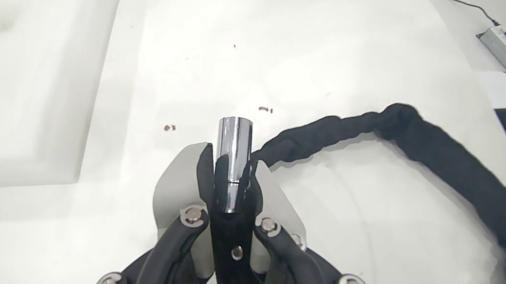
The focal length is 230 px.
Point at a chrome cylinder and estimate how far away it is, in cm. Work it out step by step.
Position in the image: (232, 148)
Opposite edges: (215, 164), (248, 166)
Size in pixels = √((248 - 215)² + (166 - 164)²) = 33 px
Physical size ≈ 1.7 cm
Depth = focal length × physical size / size in pixels = 230 × 1.7 / 33 = 11.8 cm
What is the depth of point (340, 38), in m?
0.224
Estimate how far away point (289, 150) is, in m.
0.165
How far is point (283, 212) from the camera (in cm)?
9.9
